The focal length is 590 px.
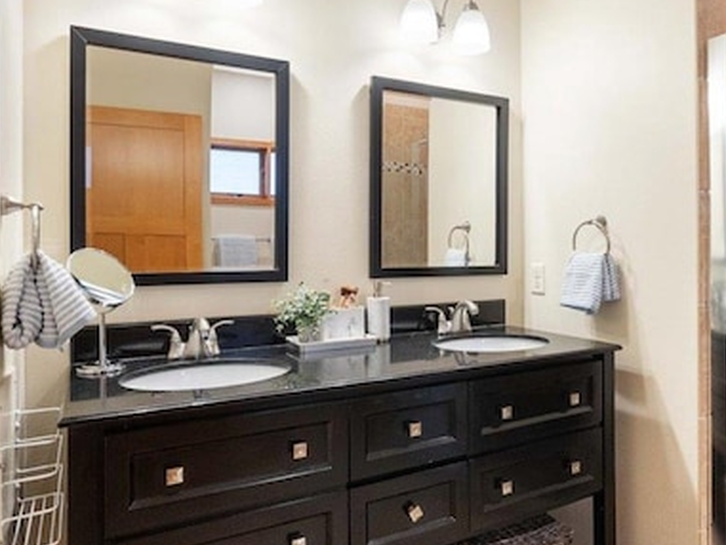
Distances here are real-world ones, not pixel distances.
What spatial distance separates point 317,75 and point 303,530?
139cm

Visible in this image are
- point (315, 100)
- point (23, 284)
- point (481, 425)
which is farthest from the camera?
point (315, 100)

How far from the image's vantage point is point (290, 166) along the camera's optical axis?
195 cm

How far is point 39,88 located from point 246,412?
42.2 inches

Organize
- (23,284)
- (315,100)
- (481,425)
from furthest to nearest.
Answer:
1. (315,100)
2. (481,425)
3. (23,284)

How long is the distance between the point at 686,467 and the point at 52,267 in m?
1.80

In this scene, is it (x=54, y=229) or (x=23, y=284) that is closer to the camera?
(x=23, y=284)

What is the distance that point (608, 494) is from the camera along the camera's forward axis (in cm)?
186

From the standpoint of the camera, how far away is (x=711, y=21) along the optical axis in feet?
5.51

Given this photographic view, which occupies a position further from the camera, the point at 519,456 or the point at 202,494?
the point at 519,456

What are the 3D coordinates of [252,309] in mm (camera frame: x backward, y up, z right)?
(-1908, -115, -345)

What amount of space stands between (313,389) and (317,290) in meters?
0.67

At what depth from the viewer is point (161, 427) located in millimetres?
1257

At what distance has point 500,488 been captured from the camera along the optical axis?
1.65 meters

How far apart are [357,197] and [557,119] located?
33.0 inches

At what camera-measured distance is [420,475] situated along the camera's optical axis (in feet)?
4.99

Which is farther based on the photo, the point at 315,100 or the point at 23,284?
the point at 315,100

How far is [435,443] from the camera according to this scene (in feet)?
5.07

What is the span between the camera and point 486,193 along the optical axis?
7.55 ft

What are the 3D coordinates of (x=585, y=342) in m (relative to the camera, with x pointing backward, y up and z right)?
(-1.92, -0.23, 0.75)

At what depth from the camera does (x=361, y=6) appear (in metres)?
2.05

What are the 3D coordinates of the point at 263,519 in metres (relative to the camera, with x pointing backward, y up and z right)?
(-1.35, -0.54, -0.21)

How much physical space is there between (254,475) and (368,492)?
292mm
